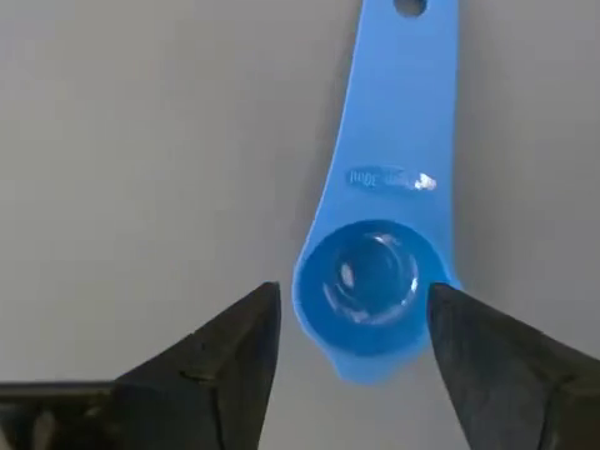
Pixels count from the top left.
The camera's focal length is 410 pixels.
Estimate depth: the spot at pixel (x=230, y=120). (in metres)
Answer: 0.146 m.
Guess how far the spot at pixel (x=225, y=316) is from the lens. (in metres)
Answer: 0.083 m.
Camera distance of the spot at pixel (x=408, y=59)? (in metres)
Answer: 0.126 m.
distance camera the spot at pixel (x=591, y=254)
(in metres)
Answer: 0.147 m.
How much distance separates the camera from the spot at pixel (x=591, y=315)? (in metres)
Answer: 0.154 m.
